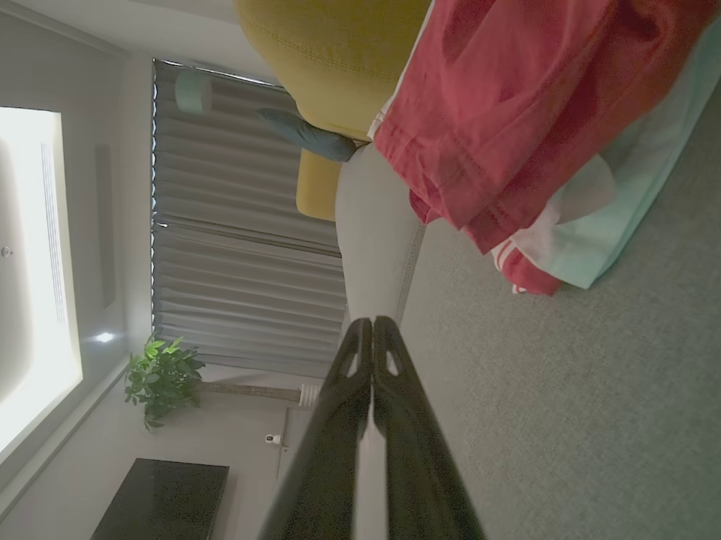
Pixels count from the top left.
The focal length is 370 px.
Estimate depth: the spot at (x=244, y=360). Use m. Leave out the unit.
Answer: 4.26
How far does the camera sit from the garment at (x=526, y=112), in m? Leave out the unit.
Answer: 0.13
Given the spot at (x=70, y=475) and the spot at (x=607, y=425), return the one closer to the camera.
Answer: spot at (x=607, y=425)
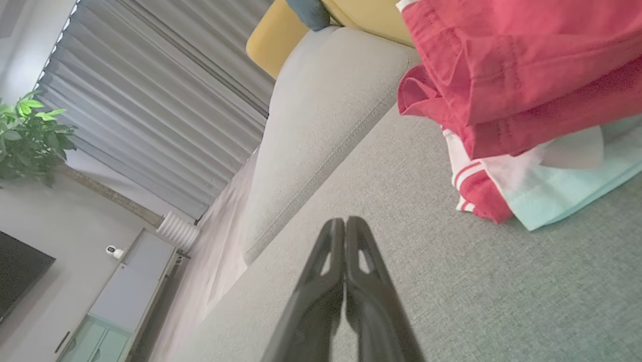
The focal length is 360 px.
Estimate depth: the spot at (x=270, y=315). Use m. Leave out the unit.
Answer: 0.34
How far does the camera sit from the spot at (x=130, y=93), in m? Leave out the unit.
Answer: 3.71
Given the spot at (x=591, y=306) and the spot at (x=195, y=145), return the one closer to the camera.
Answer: spot at (x=591, y=306)
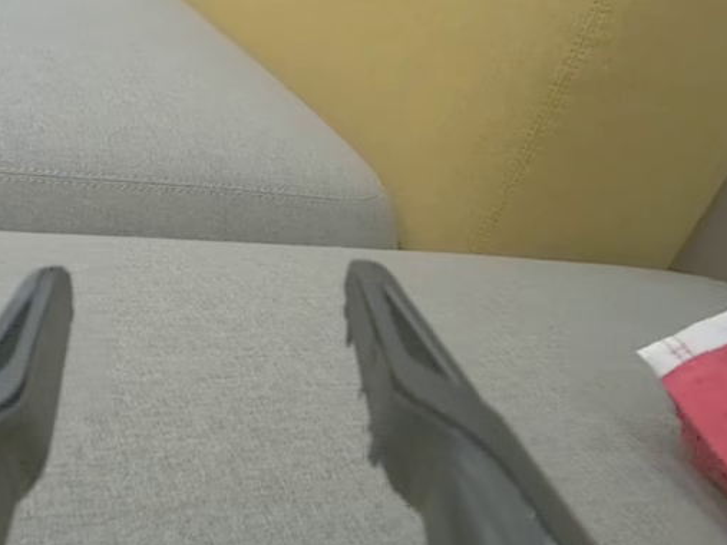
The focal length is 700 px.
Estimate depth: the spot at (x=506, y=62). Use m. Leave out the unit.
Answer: 0.66
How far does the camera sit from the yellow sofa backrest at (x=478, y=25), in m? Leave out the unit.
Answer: 0.68
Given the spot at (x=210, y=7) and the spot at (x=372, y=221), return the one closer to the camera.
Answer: spot at (x=372, y=221)
